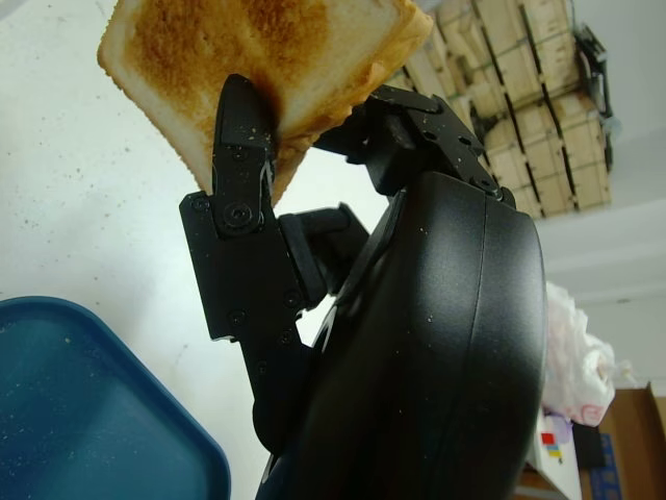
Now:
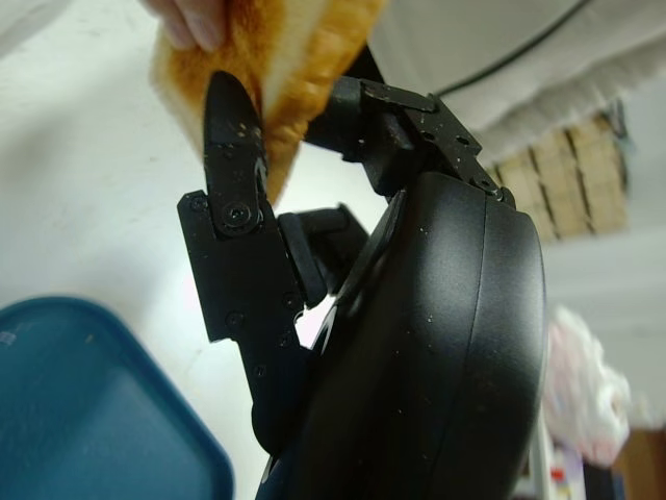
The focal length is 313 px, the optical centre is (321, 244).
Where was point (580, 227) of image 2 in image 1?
[566, 206]
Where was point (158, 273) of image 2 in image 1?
[138, 269]
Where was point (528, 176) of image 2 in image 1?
[515, 158]
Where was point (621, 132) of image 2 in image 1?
[607, 112]
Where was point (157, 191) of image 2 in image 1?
[133, 183]
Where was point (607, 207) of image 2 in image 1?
[592, 186]
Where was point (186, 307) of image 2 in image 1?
[170, 303]
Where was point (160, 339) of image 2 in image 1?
[144, 337]
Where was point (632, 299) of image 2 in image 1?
[617, 275]
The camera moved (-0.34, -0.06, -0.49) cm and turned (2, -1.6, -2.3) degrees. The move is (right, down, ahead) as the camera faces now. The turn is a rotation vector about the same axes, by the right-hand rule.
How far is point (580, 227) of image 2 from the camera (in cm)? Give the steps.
Same point in image 1: (566, 206)
Lens distortion: small
Corrected for the turn = (566, 206) rotated by (-2, 1.6, 2.3) degrees = (581, 227)
Shift in x = 581 − 580 = 1 px, too small to triangulate
Depth by eye ≈ 270.0 cm
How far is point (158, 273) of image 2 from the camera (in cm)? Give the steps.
Same point in image 1: (138, 269)
Lens distortion: small
Corrected for the turn = (138, 269) rotated by (-2, 1.6, 2.3) degrees = (148, 272)
Shift in x = 148 − 158 = -10 px
Pixels from centre = 148 − 321 = -173 px
Depth = (focal length × move right − pixels from centre × move ahead) ÷ shift = (313 × (-0.34) − (-173) × (-0.49)) ÷ (-10) = (-106.42 − 84.77) ÷ (-10) = -191.19 ÷ (-10) = 19.1 cm
